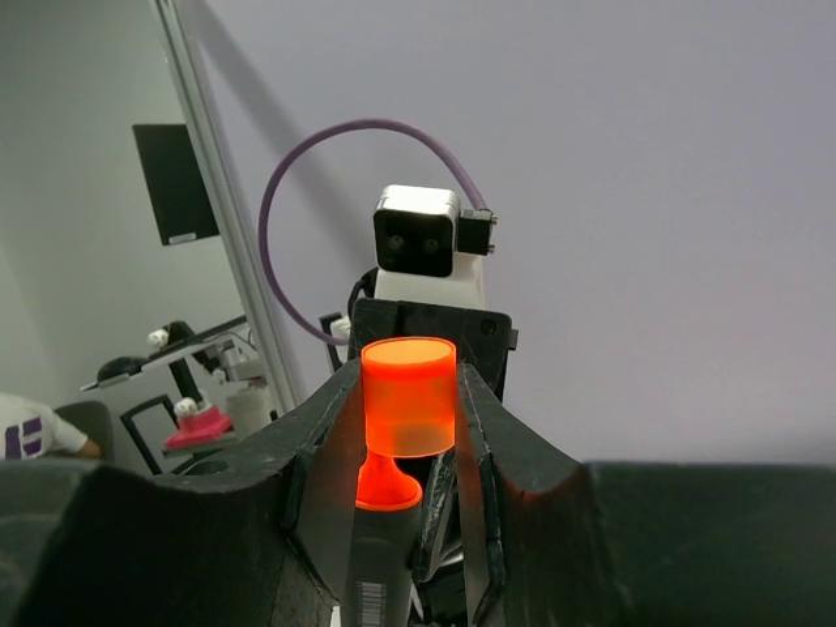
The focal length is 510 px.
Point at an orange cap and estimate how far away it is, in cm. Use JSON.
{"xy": [408, 371], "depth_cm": 12.9}
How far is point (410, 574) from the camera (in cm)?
17.7
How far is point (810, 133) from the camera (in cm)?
67.8
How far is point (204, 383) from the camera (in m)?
1.466
